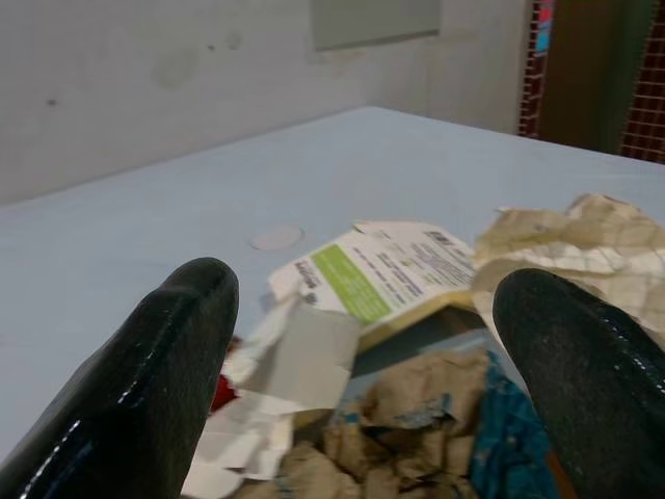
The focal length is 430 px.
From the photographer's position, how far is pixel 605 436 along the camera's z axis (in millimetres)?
65

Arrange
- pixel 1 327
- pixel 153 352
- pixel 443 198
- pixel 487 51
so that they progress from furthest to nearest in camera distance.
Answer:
pixel 487 51 → pixel 443 198 → pixel 1 327 → pixel 153 352

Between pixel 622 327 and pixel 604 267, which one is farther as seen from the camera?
pixel 604 267

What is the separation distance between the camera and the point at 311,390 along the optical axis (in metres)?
0.192

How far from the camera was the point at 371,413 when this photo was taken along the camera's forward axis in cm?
14.8

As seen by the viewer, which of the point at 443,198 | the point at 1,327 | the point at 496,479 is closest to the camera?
the point at 496,479

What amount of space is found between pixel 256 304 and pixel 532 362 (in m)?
0.239

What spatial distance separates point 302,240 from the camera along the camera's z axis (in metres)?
0.381

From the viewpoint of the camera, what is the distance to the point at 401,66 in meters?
0.868

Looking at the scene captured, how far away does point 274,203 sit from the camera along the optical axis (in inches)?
18.40

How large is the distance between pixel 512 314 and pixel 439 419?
0.049 meters

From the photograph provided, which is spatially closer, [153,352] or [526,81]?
[153,352]

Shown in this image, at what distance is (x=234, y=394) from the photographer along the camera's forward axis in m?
0.186

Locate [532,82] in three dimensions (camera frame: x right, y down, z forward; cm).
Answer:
(51.3, -43.2, 109.5)

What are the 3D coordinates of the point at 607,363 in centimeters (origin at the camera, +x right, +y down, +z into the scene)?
(4.2, 1.8, 6.5)

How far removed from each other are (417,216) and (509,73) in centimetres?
82.1

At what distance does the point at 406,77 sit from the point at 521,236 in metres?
0.758

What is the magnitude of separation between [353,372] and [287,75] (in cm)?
70.6

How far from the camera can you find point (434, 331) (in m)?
0.250

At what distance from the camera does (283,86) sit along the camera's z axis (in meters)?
0.811

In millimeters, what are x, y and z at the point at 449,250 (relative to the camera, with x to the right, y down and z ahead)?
(82, 1, 307)

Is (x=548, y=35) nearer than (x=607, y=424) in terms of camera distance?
No

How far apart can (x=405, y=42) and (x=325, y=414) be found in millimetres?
849
